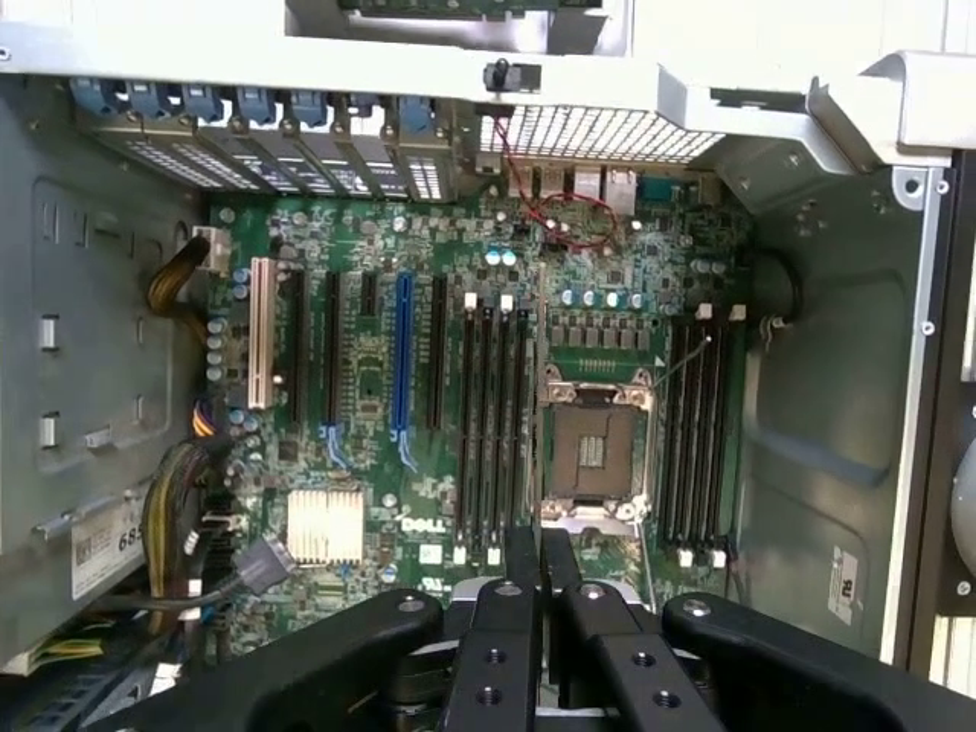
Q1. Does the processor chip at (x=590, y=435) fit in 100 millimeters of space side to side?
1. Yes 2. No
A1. 1

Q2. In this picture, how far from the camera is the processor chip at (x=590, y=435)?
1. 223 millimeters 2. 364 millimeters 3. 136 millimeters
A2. 2

